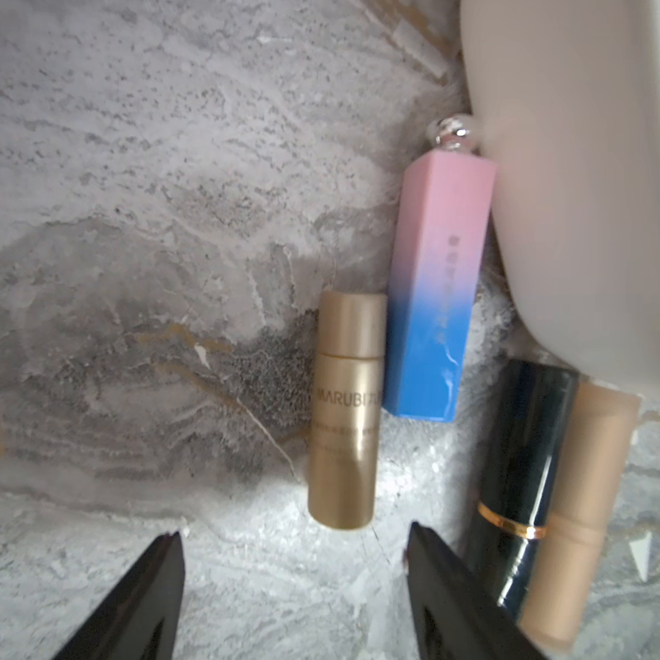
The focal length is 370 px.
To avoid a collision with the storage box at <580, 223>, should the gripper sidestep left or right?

left

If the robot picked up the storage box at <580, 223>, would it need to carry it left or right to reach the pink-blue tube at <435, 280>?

left

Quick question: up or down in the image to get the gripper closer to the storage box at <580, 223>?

up

